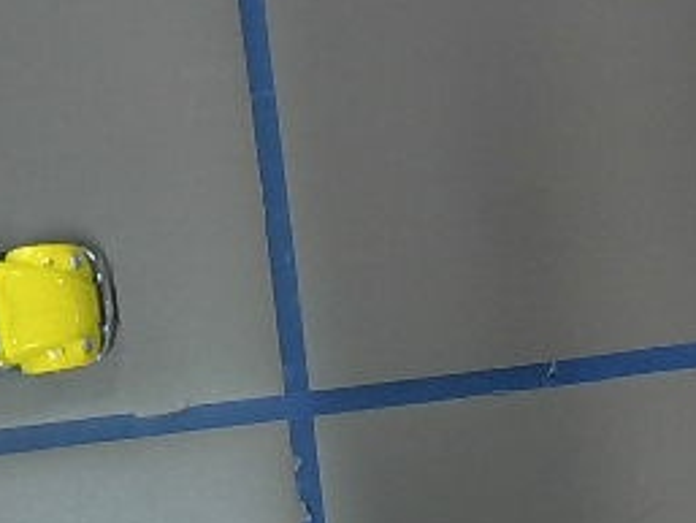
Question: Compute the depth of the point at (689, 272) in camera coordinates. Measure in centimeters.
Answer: ~49.9 centimetres.

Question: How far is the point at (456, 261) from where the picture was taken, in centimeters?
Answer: ~49.7 centimetres.

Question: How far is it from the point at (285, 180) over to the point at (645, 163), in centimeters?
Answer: ~14.2 centimetres.

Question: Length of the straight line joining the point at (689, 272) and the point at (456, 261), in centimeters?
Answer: ~9.3 centimetres.

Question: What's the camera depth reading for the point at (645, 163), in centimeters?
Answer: ~50.1 centimetres.

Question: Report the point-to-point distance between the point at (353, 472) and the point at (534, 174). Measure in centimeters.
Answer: ~13.7 centimetres.

